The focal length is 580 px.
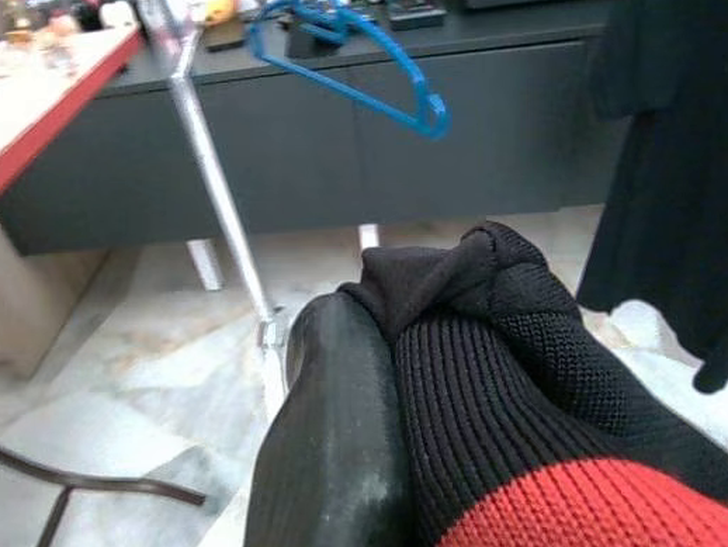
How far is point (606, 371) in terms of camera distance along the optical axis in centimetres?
7.0

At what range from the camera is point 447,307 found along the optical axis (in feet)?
0.253

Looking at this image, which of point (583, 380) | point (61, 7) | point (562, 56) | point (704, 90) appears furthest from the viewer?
point (61, 7)

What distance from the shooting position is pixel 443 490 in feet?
0.201

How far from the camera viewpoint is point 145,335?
1.279 metres

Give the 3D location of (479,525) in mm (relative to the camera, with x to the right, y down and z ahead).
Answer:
(12, 26, 59)

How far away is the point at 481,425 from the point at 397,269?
0.101ft

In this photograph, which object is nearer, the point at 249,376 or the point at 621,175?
the point at 621,175

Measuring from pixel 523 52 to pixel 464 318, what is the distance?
923 mm

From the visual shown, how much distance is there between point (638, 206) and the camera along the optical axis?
74.1 cm

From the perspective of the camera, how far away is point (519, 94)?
0.943 m

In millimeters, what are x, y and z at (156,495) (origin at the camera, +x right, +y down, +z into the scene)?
(-331, 354, 880)

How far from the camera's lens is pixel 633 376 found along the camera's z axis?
0.232 feet

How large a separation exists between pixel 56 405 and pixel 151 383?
0.643 ft

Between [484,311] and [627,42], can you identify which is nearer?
[484,311]

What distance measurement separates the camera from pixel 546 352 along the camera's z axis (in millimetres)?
71

